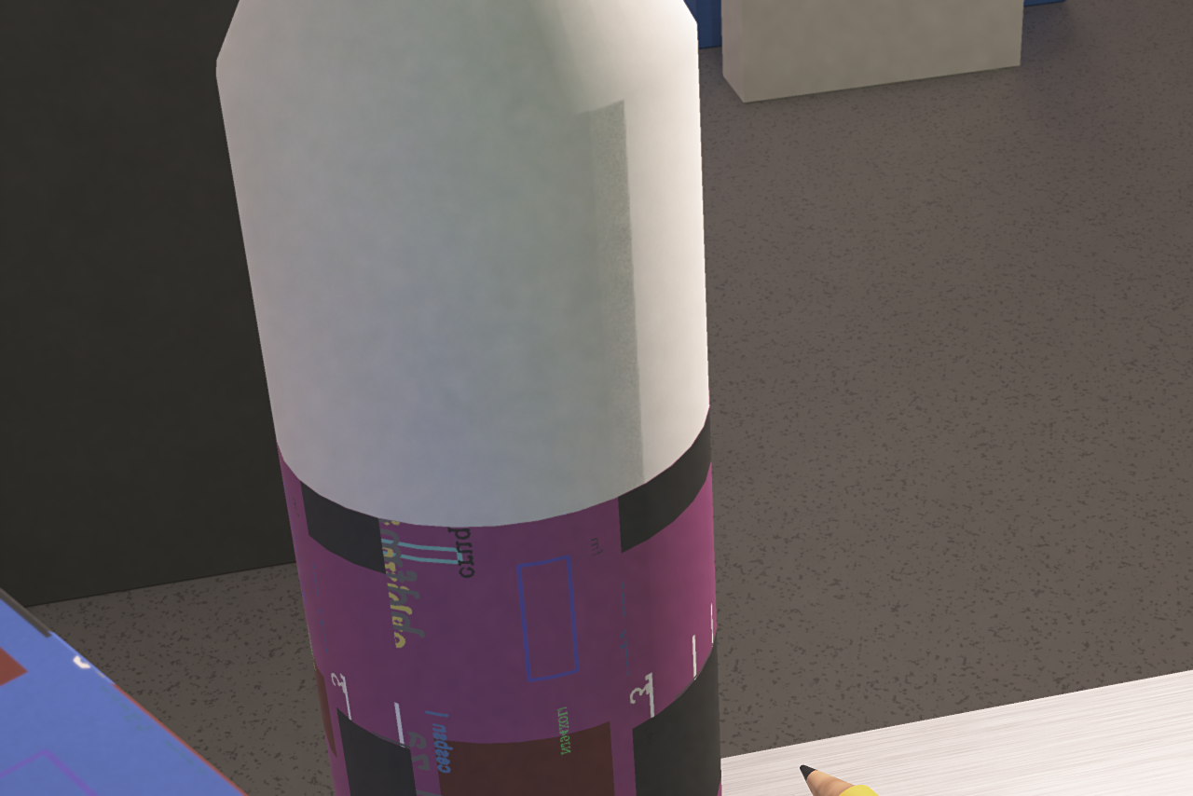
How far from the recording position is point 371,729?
0.39 m

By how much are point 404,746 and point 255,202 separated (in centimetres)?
11.6

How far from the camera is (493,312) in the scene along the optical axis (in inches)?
13.12

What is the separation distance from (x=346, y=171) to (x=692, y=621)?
4.94 inches

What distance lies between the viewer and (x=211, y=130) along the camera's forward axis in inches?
60.06

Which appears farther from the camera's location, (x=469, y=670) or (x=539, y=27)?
(x=469, y=670)

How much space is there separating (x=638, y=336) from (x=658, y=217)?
2.2 cm

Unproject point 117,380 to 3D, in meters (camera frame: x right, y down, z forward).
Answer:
(-0.400, -0.014, 1.615)

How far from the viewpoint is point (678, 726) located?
1.315 feet

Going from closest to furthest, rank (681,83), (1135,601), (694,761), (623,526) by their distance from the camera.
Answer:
(681,83), (623,526), (694,761), (1135,601)

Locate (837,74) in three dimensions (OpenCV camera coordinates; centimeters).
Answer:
(32.7, -44.0, 262.3)

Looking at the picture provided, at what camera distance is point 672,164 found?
0.34 meters

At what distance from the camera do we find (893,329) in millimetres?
2054

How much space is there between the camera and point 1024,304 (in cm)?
208.6

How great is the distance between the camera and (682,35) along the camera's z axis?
34.2 centimetres

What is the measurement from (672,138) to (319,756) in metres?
1.24

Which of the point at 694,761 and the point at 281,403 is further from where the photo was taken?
the point at 694,761

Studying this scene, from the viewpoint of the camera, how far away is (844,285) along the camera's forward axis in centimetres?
214.7

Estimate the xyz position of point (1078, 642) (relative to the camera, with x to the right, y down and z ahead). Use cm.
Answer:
(39.5, 20.0, 158.2)

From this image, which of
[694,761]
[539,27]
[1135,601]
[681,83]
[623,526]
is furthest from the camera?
[1135,601]

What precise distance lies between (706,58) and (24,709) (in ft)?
8.60

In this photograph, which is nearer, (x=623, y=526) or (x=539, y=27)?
(x=539, y=27)

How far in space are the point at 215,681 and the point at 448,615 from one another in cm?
128.3
